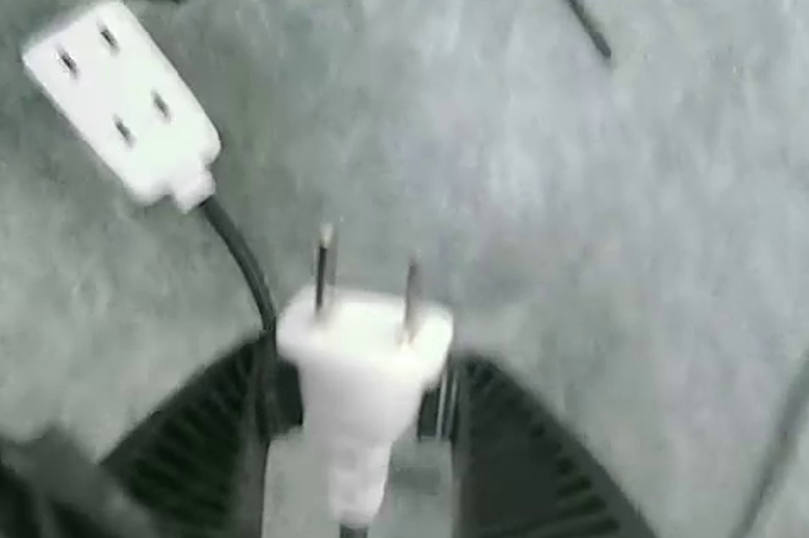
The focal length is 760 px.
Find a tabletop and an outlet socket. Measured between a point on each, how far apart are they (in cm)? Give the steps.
Tabletop: at (733, 190), depth ≈ 29.2 cm
Outlet socket: at (121, 100), depth ≈ 20.3 cm
Offset across the image ≈ 20.1 cm
Depth offset = 29.2 - 20.3 = 8.9 cm
Distance = √(offset across the image² + depth offset²) = √(20.1² + 8.9²) = 22.0 cm
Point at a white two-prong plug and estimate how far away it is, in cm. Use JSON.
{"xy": [363, 342], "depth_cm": 11.0}
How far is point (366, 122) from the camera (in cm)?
24.4
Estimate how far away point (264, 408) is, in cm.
11.2
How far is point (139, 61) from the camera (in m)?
0.204
